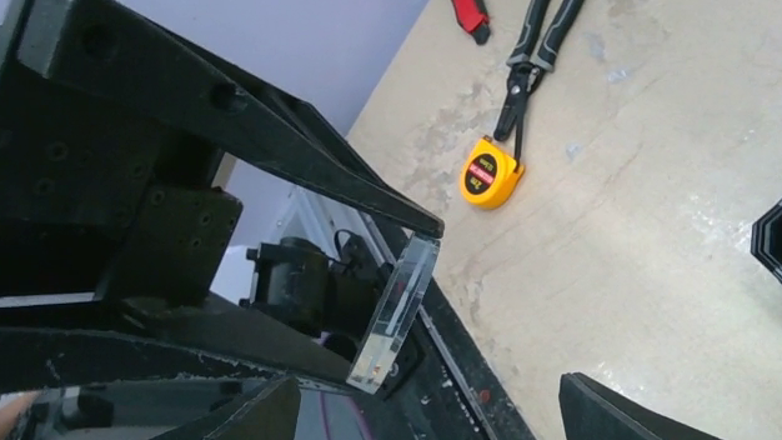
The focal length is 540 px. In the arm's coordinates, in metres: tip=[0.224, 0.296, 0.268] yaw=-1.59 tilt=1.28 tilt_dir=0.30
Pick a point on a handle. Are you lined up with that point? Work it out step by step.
Handle: at (544, 60)
Where the gripper would land if it went straight down: (752, 423)
Offset right in the picture ≈ -0.101 m
Offset up in the picture ≈ 0.321 m
Picture right, in the arm's axes = (cos(yaw), sin(yaw)) = (cos(-1.59), sin(-1.59)) = (-0.019, -1.000)
Picture up, in the arm's axes = (-sin(yaw), cos(yaw)) = (1.000, -0.019)
Move = offset right × picture right + offset up × picture up = -0.101 × (-0.019, -1.000) + 0.321 × (1.000, -0.019) = (0.323, 0.095) m
Goal = tip + move = (0.224, 0.296) + (0.323, 0.095) = (0.547, 0.391) m
Length of the move = √(0.323² + 0.095²) = 0.337 m
Lined up (within 0.02 m)? 0.337 ≥ 0.02, so no
